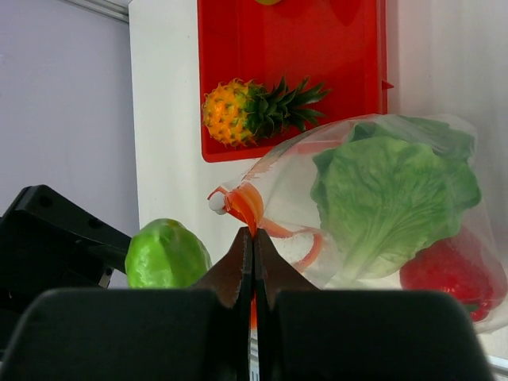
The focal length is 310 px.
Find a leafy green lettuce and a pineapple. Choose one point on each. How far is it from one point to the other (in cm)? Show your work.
Leafy green lettuce: pixel (390, 198), depth ≈ 28.4 cm
Pineapple: pixel (242, 113), depth ≈ 42.5 cm
Difference in the image plane ≈ 18.3 cm
Depth difference = 42.5 - 28.4 = 14.1 cm
Total distance = √(difference in the image plane² + depth difference²) = √(18.3² + 14.1²) = 23.1 cm
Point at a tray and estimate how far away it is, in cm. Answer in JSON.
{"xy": [330, 41], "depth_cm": 42.4}
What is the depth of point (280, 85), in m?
0.417
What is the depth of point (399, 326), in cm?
3.2
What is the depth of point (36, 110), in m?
0.710
